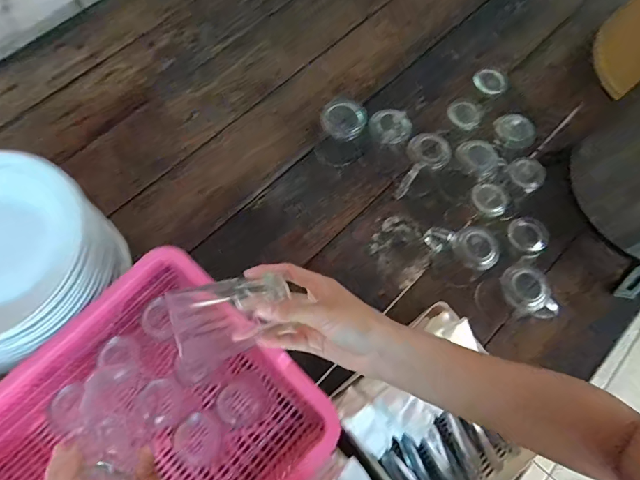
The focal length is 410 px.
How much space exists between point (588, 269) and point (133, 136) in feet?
2.505

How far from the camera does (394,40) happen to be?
746 mm

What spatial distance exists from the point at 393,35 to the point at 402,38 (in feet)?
0.072

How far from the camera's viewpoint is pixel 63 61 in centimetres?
75.1

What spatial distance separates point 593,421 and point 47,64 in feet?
3.119

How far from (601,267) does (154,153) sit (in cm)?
73.4

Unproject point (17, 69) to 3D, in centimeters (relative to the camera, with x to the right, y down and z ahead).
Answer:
(-55.6, -31.4, 74.1)

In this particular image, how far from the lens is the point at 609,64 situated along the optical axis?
740 mm

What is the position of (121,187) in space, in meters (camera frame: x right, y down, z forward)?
(-0.322, -0.085, 0.656)

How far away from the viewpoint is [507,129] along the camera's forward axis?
0.670 meters

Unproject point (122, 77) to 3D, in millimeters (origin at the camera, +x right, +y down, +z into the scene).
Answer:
(-362, -299, 744)

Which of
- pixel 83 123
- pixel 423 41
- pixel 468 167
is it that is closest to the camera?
pixel 468 167

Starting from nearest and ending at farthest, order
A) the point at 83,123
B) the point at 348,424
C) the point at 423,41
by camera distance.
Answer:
the point at 348,424 → the point at 83,123 → the point at 423,41

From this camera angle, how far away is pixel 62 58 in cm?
75.1

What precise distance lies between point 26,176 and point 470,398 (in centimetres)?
51.9

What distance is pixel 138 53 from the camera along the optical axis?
764mm

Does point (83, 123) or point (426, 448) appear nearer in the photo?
point (426, 448)

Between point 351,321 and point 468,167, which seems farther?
point 468,167

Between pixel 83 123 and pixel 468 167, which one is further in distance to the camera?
pixel 83 123

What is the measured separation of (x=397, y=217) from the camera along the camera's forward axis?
2.177ft

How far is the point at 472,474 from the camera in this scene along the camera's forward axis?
1.750ft

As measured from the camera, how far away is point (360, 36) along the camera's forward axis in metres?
0.751

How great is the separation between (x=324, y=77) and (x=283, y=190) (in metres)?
0.246
